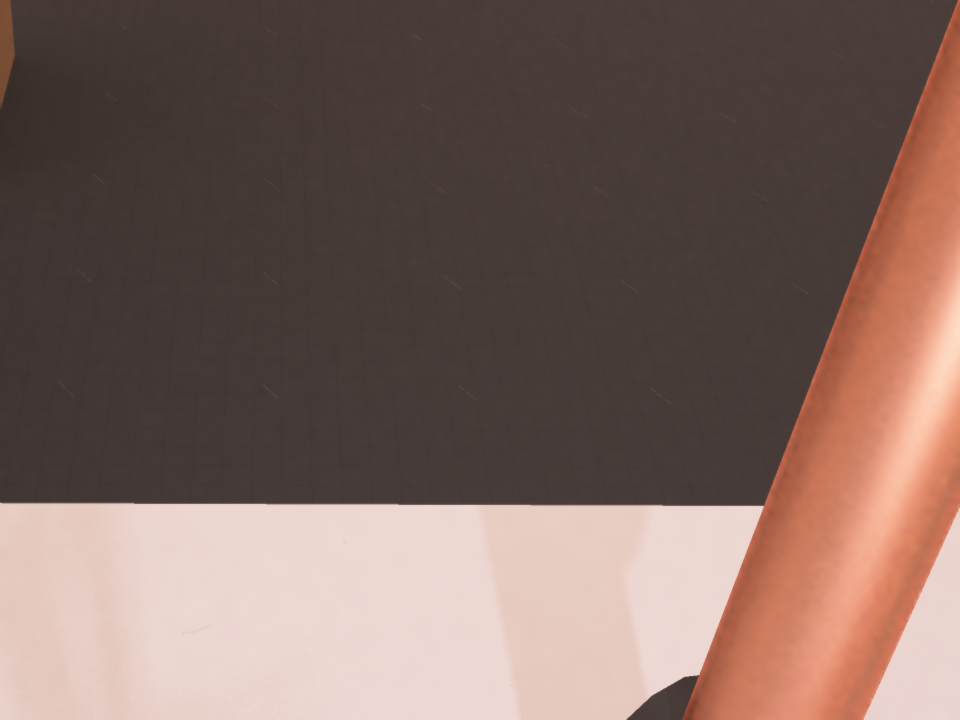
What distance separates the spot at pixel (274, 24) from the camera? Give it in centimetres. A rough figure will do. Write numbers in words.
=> Two hundred eighty centimetres
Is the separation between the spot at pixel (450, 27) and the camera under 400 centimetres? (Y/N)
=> Y
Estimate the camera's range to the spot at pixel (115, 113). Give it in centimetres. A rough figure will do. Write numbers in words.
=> Two hundred fifty-three centimetres
